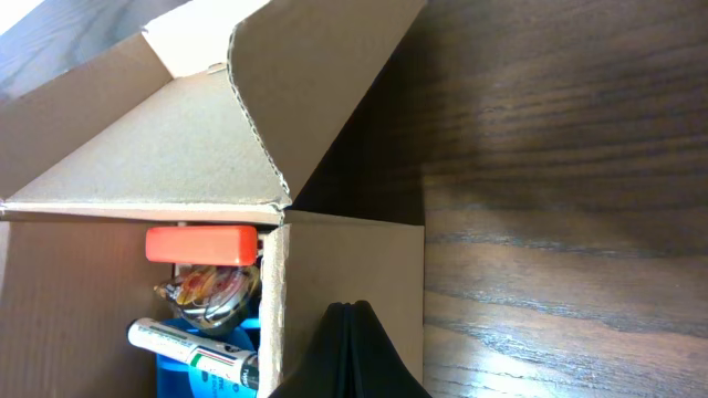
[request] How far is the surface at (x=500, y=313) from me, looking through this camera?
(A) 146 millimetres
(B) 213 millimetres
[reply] (A) 146 millimetres
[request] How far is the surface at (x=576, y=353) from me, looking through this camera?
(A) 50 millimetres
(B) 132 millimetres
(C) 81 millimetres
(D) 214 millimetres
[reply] (B) 132 millimetres
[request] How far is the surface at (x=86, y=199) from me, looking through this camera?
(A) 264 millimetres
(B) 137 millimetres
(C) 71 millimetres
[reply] (B) 137 millimetres
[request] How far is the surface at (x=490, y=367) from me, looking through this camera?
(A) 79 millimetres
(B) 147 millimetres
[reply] (B) 147 millimetres
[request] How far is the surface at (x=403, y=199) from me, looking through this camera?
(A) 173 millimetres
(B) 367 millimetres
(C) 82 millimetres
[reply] (A) 173 millimetres
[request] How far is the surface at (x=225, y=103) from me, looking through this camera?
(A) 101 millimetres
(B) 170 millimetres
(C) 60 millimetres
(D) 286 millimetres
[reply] (B) 170 millimetres
